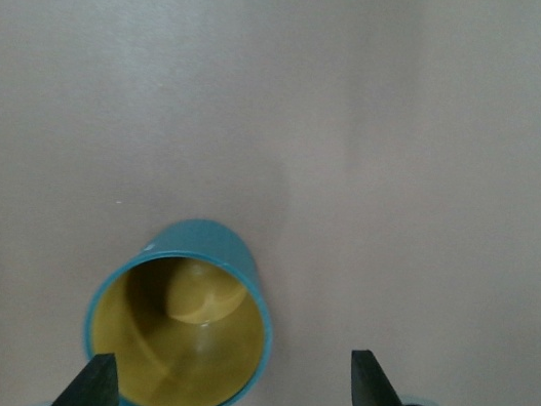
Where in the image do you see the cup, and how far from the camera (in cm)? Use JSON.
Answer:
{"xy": [179, 333], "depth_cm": 25.3}

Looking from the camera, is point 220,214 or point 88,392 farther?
point 220,214

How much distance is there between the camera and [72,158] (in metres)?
0.25

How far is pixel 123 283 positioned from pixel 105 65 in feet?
0.44

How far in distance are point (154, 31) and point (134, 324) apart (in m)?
0.18

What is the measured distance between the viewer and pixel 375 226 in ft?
0.90

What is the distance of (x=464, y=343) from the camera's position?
29.1 centimetres

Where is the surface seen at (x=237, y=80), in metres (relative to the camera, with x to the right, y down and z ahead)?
(-0.021, -0.077, 0.253)

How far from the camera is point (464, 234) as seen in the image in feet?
0.92

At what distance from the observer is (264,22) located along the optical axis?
0.25m

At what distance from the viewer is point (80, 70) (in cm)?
24.4

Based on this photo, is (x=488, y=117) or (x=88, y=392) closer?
(x=88, y=392)

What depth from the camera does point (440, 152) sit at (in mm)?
270

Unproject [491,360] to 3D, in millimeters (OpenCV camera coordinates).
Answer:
(165, 118, 295)

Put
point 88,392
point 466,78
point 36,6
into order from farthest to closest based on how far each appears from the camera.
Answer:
point 466,78 > point 36,6 > point 88,392

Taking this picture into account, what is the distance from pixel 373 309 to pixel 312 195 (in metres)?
0.09

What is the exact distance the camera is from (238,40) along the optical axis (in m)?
0.25

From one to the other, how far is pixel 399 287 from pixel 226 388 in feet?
0.47
